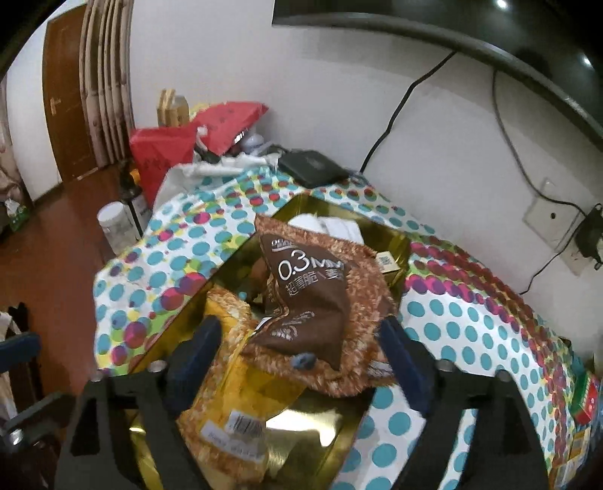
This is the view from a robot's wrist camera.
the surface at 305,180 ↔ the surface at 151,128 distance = 0.329 metres
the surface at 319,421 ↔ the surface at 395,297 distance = 0.131 metres
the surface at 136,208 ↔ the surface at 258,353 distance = 0.457 metres
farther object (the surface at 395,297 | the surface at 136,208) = the surface at 136,208
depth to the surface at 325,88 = 0.373 metres
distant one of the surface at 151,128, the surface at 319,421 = the surface at 151,128
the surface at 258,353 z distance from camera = 0.120 metres
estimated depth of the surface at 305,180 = 0.387 metres
